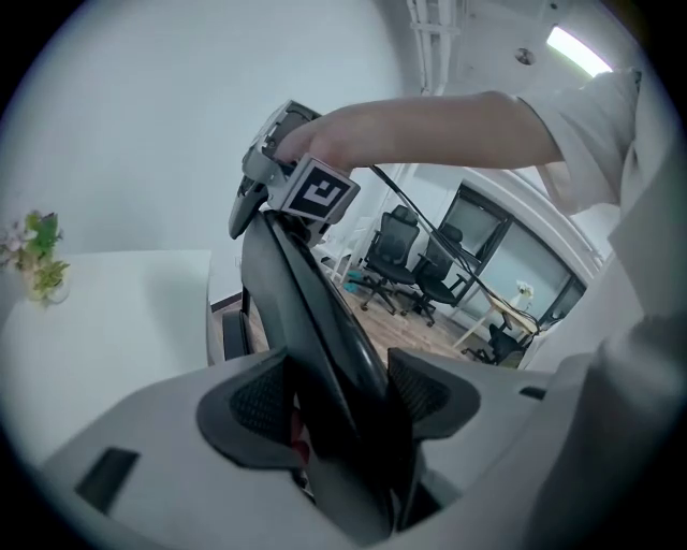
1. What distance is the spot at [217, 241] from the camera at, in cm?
79.9 cm
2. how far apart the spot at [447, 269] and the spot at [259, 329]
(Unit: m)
2.222 m
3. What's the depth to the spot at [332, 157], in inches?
5.3 in
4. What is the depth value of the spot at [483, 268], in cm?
204.6 cm
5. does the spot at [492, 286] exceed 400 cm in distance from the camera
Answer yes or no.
no
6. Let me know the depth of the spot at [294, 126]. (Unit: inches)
5.0 in
